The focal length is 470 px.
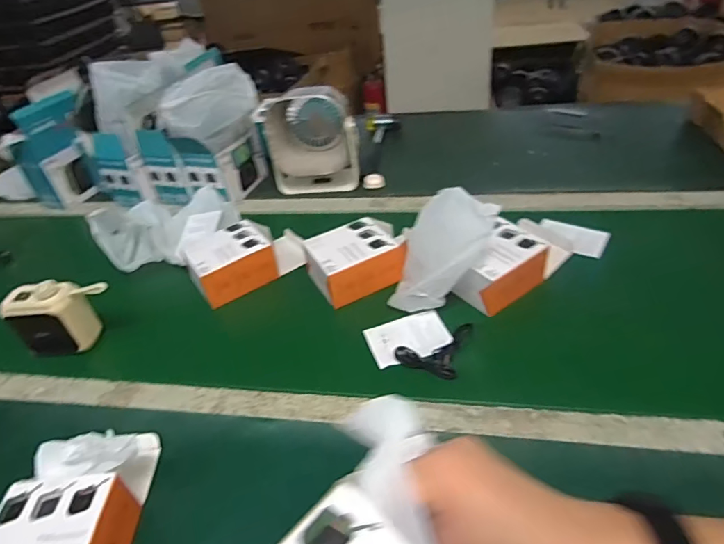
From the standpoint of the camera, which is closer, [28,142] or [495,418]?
[495,418]

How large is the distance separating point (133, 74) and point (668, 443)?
99.8 cm

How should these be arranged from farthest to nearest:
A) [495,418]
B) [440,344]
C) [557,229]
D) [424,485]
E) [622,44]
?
1. [622,44]
2. [557,229]
3. [440,344]
4. [495,418]
5. [424,485]

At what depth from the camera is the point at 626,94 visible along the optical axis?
1789 mm

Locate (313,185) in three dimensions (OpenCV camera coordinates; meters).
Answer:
(-0.096, -0.172, 0.934)

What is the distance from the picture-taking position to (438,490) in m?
0.224

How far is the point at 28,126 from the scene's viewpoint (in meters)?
0.891

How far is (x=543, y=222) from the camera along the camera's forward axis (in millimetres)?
781

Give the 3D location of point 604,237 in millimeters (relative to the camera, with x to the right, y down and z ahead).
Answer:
(381, -54, 736)

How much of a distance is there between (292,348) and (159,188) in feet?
1.502

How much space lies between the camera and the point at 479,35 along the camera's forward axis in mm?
2354

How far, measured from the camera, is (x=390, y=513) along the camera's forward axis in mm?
235

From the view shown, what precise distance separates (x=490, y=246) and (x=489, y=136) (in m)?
0.459

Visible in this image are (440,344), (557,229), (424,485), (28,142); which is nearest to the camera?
(424,485)

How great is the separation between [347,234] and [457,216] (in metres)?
0.179

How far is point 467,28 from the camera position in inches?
90.34

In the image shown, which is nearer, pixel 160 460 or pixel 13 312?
pixel 160 460

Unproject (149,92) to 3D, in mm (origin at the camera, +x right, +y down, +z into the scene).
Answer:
(-401, -338, 884)

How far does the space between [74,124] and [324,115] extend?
0.463m

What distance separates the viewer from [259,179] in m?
0.988

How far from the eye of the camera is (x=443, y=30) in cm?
229.5

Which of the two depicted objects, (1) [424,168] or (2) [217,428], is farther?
(1) [424,168]

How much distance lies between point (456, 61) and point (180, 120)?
6.446 ft
